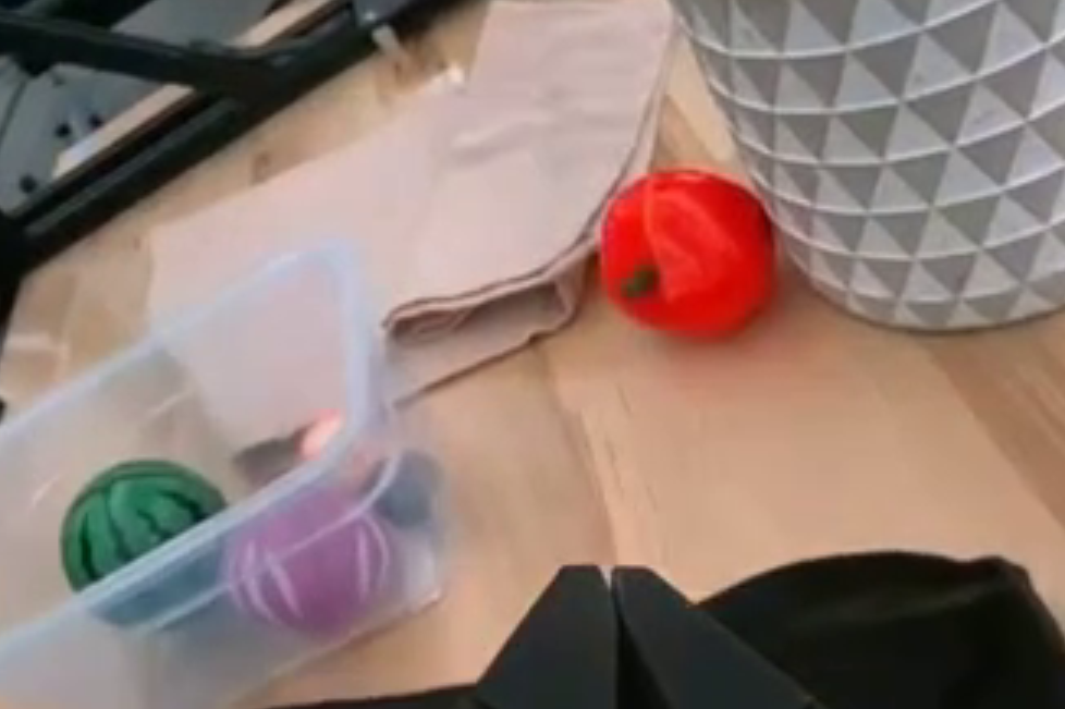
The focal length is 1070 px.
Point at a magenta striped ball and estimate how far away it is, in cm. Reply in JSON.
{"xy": [308, 557], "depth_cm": 31.2}
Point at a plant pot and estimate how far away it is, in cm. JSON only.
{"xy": [962, 80], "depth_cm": 25.1}
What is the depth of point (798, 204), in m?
0.302
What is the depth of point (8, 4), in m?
1.031
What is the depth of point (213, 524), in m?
0.291
